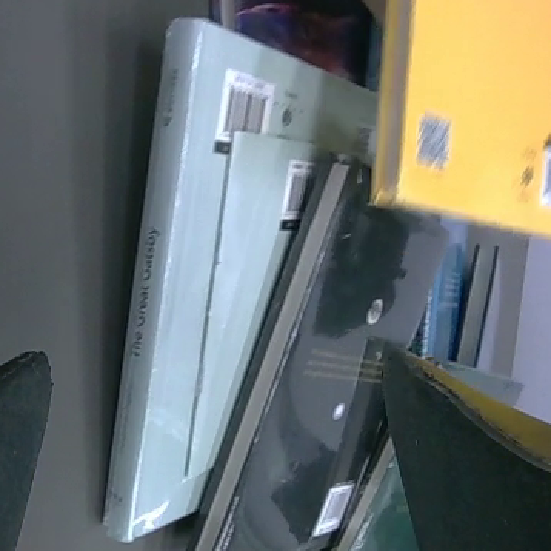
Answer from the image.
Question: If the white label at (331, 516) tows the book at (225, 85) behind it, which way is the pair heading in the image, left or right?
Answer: right

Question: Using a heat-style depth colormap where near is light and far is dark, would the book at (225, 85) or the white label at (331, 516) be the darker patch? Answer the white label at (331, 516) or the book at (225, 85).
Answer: the white label

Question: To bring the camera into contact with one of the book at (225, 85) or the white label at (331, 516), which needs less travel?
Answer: the book

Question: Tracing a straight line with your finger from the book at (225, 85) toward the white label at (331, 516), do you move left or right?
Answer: right

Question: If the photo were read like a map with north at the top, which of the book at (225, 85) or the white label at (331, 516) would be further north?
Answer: the book

